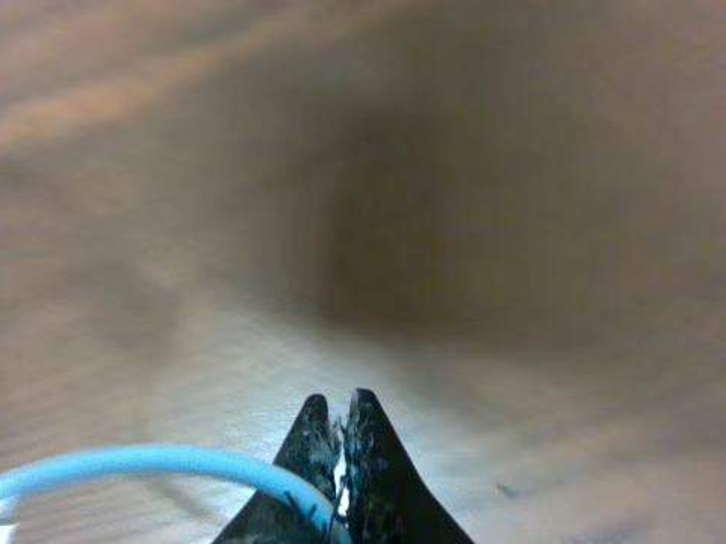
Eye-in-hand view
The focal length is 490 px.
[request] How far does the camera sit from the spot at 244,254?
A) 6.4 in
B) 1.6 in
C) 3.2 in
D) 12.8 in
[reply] A
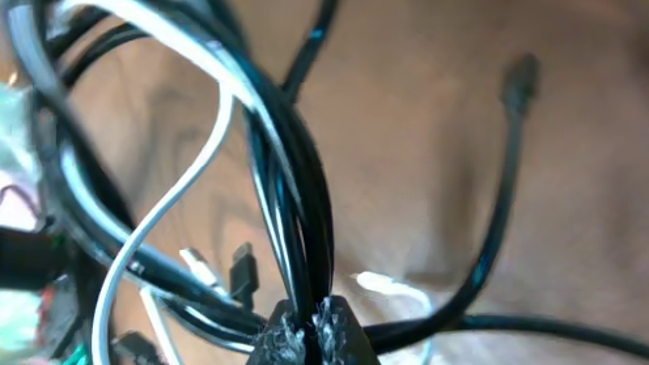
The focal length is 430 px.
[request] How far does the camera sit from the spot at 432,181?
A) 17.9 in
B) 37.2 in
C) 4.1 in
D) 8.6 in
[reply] D
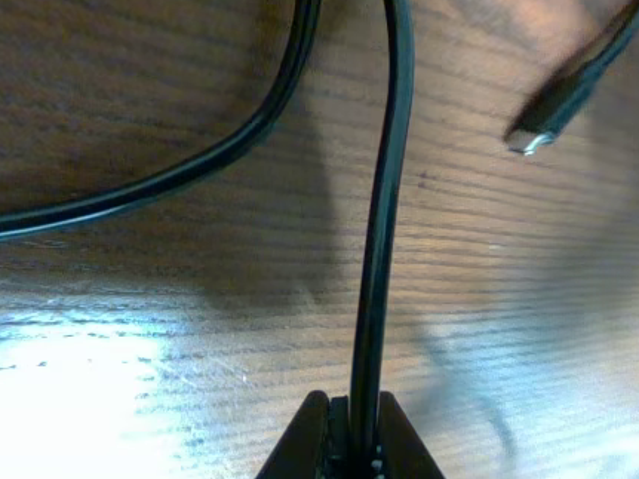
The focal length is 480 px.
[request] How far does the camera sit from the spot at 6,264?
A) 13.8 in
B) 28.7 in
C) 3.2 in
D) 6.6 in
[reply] C
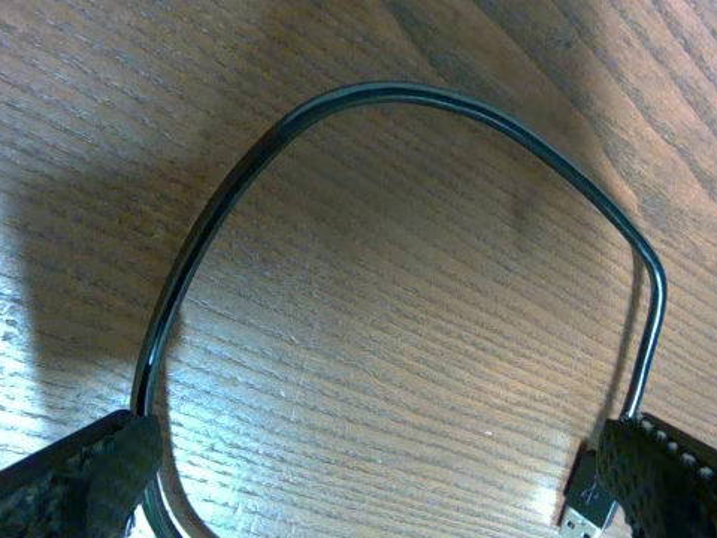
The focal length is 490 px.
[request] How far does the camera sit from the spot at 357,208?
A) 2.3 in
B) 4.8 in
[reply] B
